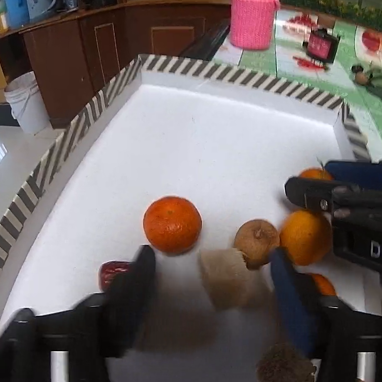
Input: Is the mandarin at (172,225)'s width under 8.2 cm? Answer yes or no.
Output: Yes
Input: What depth does the camera see the pale cut chunk at (227,281) at? Reply in plain English.
Output: About 11.6 cm.
Input: How far away does the brown round fruit at (255,240) sit from the point where this was shot? Reply in plain English.
Output: Roughly 13.3 cm from the viewpoint.
